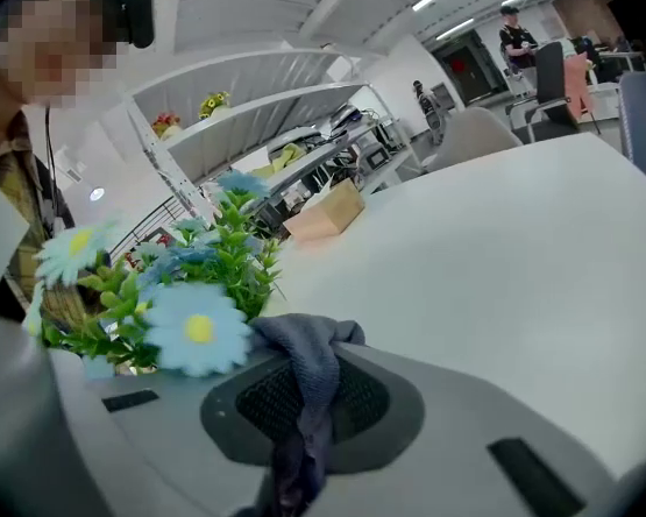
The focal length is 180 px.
Taking 70 cm as the threshold, is the point at column 309, row 261 beyond it from the camera? Write 1 for yes and 0 for no.
Answer: 0
How much distance separates the camera from the point at column 341, row 275, in centimetres? Tell me briefly.
Answer: Estimated at 26.3 cm.
Depth check: is the point at column 304, row 239 in front of the point at column 462, row 224 from the camera's point of view? Write 1 for yes and 0 for no.
Answer: 0
How far away from the viewer does the point at column 385, row 150 sit, in centimetres? Tell me briefly.
Answer: Depth: 156.8 cm.
How far from the camera would you say the point at column 403, row 121 is, in centimetres? Tell me briefly.
Answer: 398.7 cm or so.
Is the point at column 317, row 105 less than 300 cm away from where the picture was taken? Write 1 for yes and 0 for no.
Answer: 1
What is the direct line distance between the point at column 403, row 121 and the point at column 341, row 275, in centimetres? Answer in a sentence.
Answer: I get 585.2 cm.
